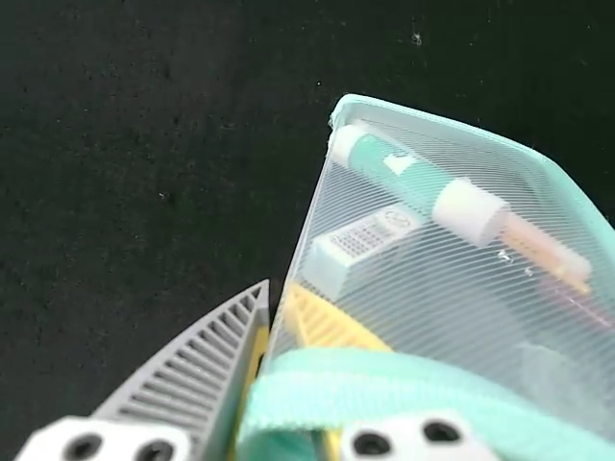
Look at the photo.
The actual distance between the point at 612,190 and the point at 209,140 is close to 24.3 cm.
The actual distance between the point at 572,23 and the point at 573,103 is close to 5.0 cm.
The camera sees the point at 209,140 at a depth of 25.6 cm.
